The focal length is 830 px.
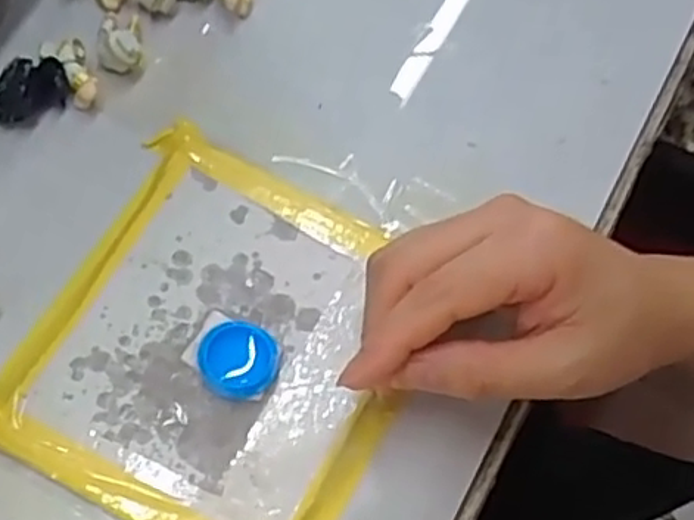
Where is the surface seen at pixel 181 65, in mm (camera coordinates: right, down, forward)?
(-74, -85, 373)

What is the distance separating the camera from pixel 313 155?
36.1cm

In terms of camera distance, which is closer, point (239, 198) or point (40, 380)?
point (40, 380)

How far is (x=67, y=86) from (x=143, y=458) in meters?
0.16

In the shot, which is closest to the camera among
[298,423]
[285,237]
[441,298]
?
[441,298]

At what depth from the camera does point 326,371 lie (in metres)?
0.31

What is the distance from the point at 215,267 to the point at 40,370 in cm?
7.9

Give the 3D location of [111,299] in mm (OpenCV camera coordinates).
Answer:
(-92, 15, 314)

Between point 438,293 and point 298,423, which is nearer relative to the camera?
point 438,293

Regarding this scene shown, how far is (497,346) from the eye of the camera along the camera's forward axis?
275 mm

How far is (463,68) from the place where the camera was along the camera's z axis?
402 millimetres

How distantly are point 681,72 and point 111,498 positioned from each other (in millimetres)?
316

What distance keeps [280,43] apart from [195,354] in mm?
157

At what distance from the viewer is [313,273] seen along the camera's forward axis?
331 millimetres

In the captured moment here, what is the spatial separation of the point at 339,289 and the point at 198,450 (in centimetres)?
8.4

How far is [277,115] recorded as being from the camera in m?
0.37

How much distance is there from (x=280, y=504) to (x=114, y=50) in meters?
0.20

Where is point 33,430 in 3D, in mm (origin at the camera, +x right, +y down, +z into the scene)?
(-113, 61, 283)

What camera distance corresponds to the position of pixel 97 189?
344 mm

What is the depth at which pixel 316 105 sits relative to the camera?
374mm

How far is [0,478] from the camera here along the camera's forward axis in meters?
0.28

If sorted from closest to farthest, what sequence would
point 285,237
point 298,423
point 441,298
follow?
point 441,298 < point 298,423 < point 285,237
